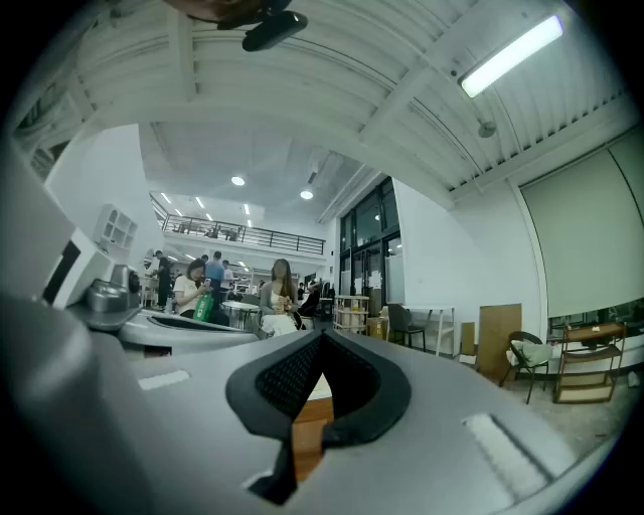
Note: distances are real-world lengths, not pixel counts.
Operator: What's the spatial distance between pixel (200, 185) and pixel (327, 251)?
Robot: Approx. 6.83 m
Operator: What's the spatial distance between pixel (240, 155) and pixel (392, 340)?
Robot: Approx. 7.03 m
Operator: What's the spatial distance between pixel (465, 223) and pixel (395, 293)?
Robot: Approx. 2.22 m
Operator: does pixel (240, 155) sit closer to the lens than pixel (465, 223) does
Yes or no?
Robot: No
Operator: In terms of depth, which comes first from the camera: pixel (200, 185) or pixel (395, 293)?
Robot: Pixel (395, 293)
